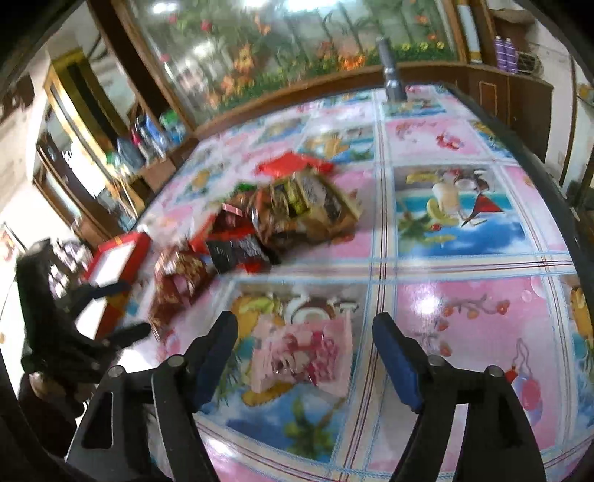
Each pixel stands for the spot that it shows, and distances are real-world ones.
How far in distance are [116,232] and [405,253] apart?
14.118ft

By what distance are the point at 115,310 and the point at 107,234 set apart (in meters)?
3.932

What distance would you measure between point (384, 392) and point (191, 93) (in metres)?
1.769

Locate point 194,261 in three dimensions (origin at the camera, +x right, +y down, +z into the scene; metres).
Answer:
(-0.115, 0.006, 0.222)

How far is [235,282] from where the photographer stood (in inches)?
8.46

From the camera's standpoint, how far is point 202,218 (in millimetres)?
282

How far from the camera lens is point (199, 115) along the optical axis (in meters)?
1.272

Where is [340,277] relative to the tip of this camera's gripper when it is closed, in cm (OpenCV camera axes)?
(2.8, -1.9, 4.7)

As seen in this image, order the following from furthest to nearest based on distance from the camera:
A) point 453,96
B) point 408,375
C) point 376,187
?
point 453,96 → point 376,187 → point 408,375

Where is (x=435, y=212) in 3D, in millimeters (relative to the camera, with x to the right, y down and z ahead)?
(119, -39, 179)

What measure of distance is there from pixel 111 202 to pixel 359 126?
13.856ft

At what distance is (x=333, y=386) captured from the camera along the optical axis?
0.122m

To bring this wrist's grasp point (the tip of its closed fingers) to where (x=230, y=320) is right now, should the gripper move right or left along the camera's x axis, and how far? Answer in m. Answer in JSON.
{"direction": "left", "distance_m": 0.036}

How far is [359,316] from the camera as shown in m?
0.151

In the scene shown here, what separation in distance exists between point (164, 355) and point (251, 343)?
0.110 m

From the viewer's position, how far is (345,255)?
0.617 ft

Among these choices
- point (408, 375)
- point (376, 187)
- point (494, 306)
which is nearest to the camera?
point (408, 375)

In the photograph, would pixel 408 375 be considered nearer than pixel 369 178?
Yes

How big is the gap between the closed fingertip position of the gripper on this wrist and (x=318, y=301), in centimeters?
4.3

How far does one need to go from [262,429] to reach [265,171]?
30.8 centimetres

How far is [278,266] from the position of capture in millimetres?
208

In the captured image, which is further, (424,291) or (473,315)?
(424,291)

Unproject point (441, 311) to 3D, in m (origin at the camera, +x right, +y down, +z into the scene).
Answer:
(0.092, 0.037, 0.129)

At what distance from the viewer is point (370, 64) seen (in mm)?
879

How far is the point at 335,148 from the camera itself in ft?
1.028

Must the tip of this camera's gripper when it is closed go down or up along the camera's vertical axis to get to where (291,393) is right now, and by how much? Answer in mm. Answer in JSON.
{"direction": "down", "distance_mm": 54}

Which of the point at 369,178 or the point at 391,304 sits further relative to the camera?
the point at 369,178
